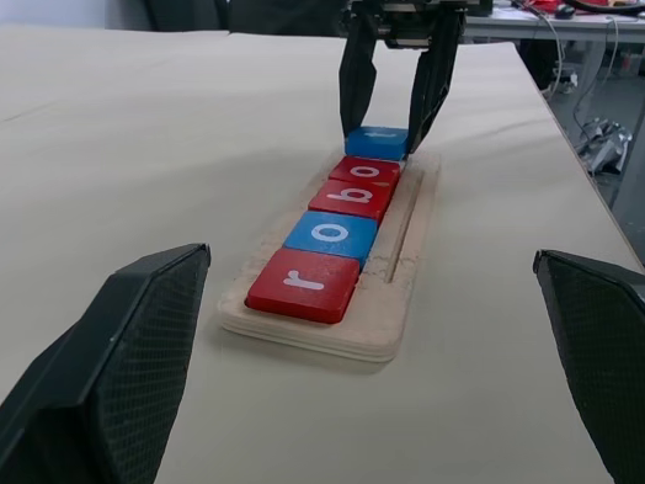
- i need the depth for the spot at pixel (558, 136)
I need it in cm. Leave out the unit.
= 32.7
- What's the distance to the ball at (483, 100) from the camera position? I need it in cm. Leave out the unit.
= Not in the image.
- Which is further off, the spot at pixel (591, 398) or the wooden tray at (396, 293)?
= wooden tray at (396, 293)
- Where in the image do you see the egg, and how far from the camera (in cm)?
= Egg not visible.
